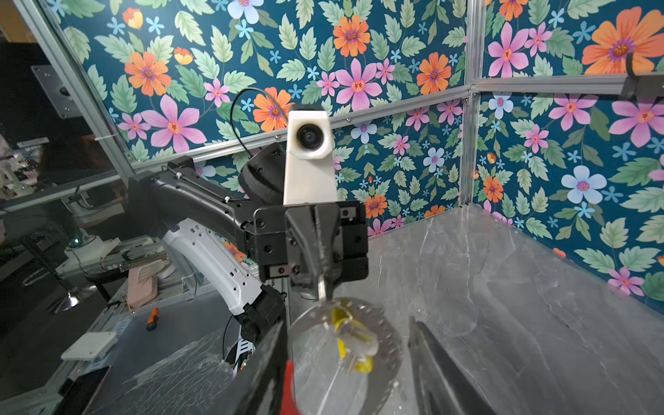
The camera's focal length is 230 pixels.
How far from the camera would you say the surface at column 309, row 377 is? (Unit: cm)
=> Depth: 47.1 centimetres.
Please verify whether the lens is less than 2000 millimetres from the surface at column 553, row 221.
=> yep
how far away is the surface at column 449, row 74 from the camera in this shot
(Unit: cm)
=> The surface at column 449, row 74 sits about 75.9 centimetres away.
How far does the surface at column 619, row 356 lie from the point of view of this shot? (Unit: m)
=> About 0.406 metres from the camera.
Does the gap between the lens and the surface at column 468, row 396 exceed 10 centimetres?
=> nope
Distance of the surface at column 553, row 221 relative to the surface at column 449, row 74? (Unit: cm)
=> The distance is about 51.1 centimetres.
